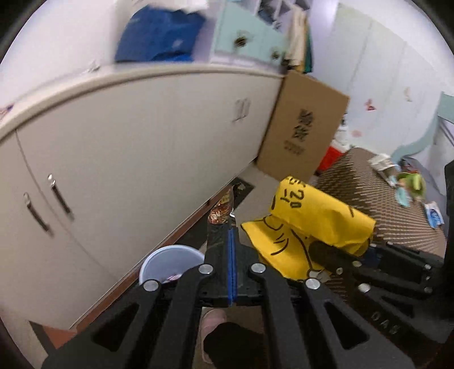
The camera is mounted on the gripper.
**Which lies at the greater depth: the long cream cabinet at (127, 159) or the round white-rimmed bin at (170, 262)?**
The round white-rimmed bin.

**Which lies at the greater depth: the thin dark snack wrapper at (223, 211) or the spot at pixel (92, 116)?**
The spot at pixel (92, 116).

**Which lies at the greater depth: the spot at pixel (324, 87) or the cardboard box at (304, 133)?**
The cardboard box at (304, 133).

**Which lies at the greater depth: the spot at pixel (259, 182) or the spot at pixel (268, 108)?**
The spot at pixel (259, 182).

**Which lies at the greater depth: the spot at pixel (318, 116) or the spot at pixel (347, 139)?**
The spot at pixel (347, 139).

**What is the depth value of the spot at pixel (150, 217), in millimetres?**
575 mm.

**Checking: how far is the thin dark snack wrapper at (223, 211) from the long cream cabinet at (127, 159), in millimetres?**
340 mm.

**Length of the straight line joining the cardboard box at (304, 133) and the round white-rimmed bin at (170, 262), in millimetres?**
1096 mm.

